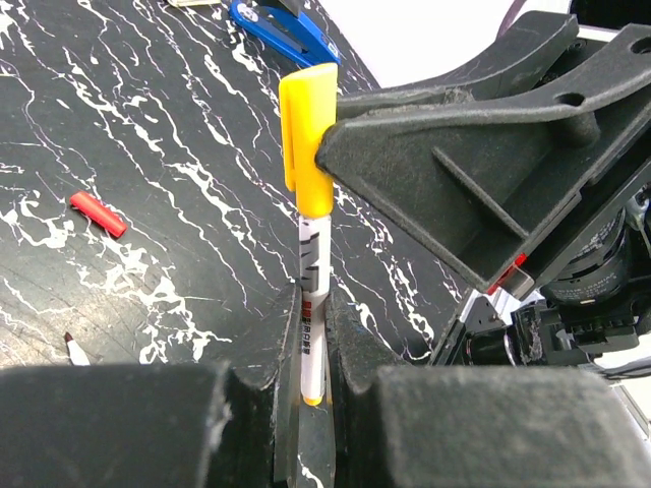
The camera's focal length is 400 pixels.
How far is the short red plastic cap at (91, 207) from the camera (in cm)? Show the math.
Real size ≈ 4.3 cm
Edges: (74, 194), (124, 232)
Apparent size = √((124 − 74)² + (232 − 194)²) = 63 px
Distance = focal length × real size / apparent size = 400 × 4.3 / 63 = 27.3 cm
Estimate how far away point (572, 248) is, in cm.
14.4
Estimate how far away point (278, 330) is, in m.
0.102
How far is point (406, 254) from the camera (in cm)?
51.0
